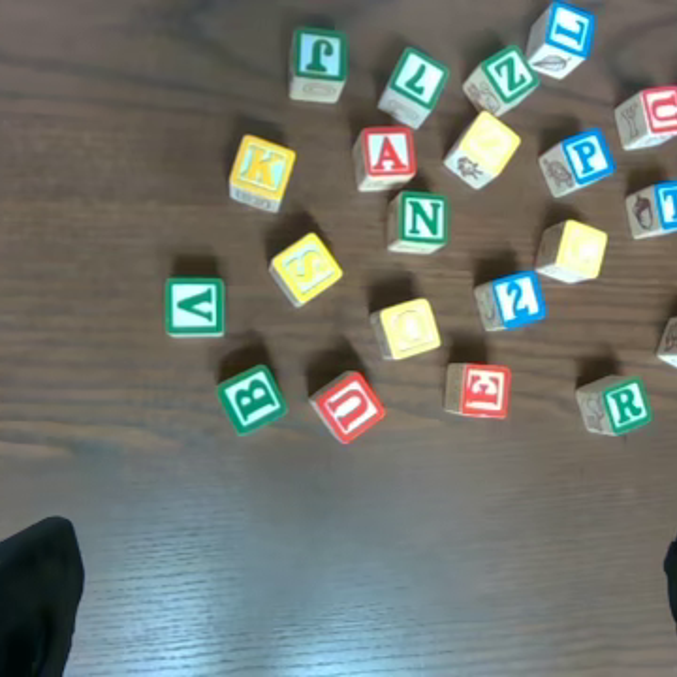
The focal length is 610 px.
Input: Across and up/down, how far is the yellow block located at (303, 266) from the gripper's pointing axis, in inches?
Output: left by 1.4 and down by 1.6
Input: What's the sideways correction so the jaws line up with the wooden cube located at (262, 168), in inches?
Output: left by 2.3
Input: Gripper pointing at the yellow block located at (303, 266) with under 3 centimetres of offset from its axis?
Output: no
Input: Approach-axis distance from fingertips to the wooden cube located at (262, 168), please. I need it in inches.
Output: 10.8
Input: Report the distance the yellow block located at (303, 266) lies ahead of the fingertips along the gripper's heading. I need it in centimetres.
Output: 25.3
